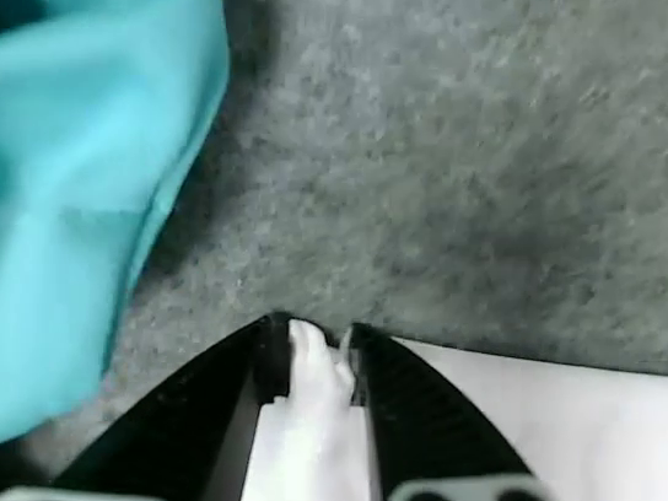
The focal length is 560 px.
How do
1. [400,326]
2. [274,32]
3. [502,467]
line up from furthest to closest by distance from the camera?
1. [400,326]
2. [274,32]
3. [502,467]

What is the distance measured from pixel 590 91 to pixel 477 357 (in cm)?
6.3

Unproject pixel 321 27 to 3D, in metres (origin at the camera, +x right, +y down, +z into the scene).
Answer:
(-0.002, -0.042, 0.105)

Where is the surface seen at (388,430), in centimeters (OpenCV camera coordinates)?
(0.9, 3.0, 9.3)

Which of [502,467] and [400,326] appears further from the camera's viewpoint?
[400,326]

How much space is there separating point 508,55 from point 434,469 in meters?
0.07

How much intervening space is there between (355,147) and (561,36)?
0.04 m

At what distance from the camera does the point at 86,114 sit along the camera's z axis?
90 millimetres

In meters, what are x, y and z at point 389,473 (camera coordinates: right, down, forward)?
(0.008, 0.033, 0.084)

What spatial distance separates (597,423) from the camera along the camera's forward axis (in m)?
0.14

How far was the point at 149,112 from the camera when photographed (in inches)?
3.61

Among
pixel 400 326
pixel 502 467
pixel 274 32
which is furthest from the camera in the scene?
pixel 400 326

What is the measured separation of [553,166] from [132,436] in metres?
0.09

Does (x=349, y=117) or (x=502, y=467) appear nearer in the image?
(x=502, y=467)

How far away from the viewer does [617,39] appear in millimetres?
105

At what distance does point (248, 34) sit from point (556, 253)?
0.261 ft

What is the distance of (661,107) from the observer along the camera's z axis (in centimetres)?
11.0

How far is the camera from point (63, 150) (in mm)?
91

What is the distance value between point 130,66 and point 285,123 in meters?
0.03

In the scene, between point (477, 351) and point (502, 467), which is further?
point (477, 351)

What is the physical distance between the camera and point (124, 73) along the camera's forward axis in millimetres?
89

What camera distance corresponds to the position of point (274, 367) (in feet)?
0.41

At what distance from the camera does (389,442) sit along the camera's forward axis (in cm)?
9.0
